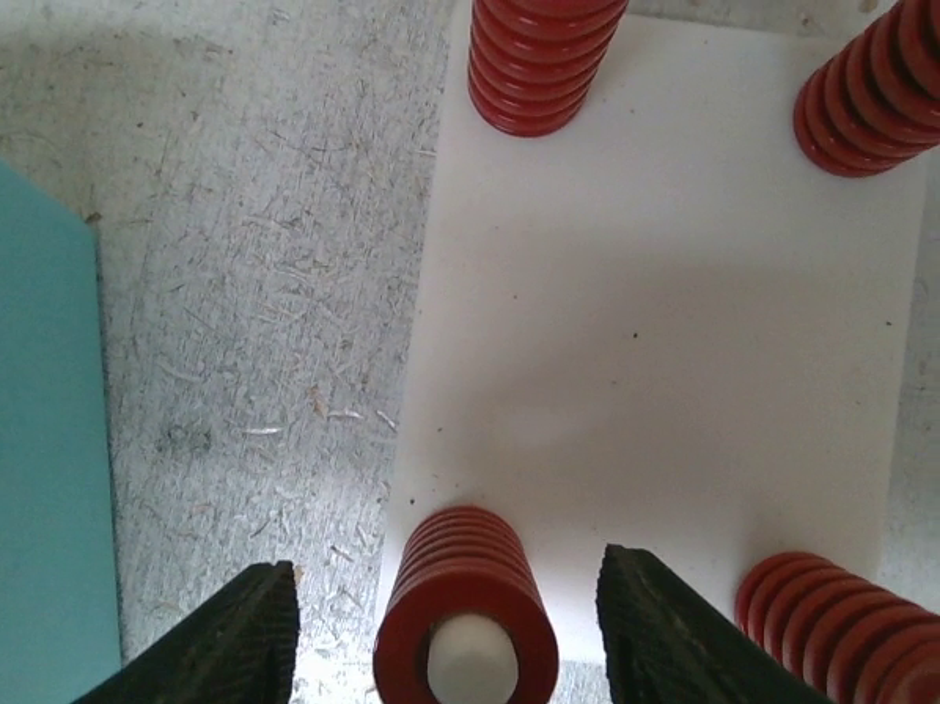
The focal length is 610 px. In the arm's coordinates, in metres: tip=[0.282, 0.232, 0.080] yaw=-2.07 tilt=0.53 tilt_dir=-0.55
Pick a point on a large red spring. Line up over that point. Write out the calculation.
Large red spring: pixel (466, 656)
Where the gripper would land: (438, 585)
Gap right in the picture ≈ 0.003 m
Gap up in the picture ≈ -0.008 m
Picture right, in the arm's axes = (cos(yaw), sin(yaw)) = (cos(-2.07), sin(-2.07)) = (-0.479, -0.878)
Picture up, in the arm's axes = (-sin(yaw), cos(yaw)) = (0.878, -0.479)
Move = gap right × picture right + gap up × picture up = 0.003 × (-0.479, -0.878) + (-0.008) × (0.878, -0.479) = (-0.008, 0.001) m
Target = tip + move = (0.282, 0.232) + (-0.008, 0.001) = (0.274, 0.233) m
Length of the move = √((-0.008)² + 0.001²) = 0.008 m
Lined up before moving (within 0.02 m)? 0.008 < 0.02, so yes
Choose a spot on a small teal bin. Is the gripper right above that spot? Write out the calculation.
Small teal bin: pixel (25, 621)
Where the gripper would land: (438, 585)
Gap right in the picture ≈ -0.082 m
Gap up in the picture ≈ -0.014 m
Picture right, in the arm's axes = (cos(yaw), sin(yaw)) = (cos(-2.07), sin(-2.07)) = (-0.479, -0.878)
Picture up, in the arm's axes = (-sin(yaw), cos(yaw)) = (0.878, -0.479)
Move = gap right × picture right + gap up × picture up = -0.082 × (-0.479, -0.878) + (-0.014) × (0.878, -0.479) = (0.027, 0.079) m
Target = tip + move = (0.282, 0.232) + (0.027, 0.079) = (0.309, 0.311) m
Length of the move = √(0.027² + 0.079²) = 0.083 m
Lined up (within 0.02 m)? 0.083 ≥ 0.02, so no
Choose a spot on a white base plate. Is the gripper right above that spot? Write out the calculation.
White base plate: pixel (659, 333)
Where the gripper would land: (438, 585)
Gap right in the picture ≈ 0.060 m
Gap up in the picture ≈ 0.047 m
Picture right, in the arm's axes = (cos(yaw), sin(yaw)) = (cos(-2.07), sin(-2.07)) = (-0.479, -0.878)
Picture up, in the arm's axes = (-sin(yaw), cos(yaw)) = (0.878, -0.479)
Move = gap right × picture right + gap up × picture up = 0.060 × (-0.479, -0.878) + 0.047 × (0.878, -0.479) = (0.013, -0.075) m
Target = tip + move = (0.282, 0.232) + (0.013, -0.075) = (0.295, 0.157) m
Length of the move = √(0.013² + (-0.075)²) = 0.076 m
Lined up (within 0.02 m)? 0.076 ≥ 0.02, so no
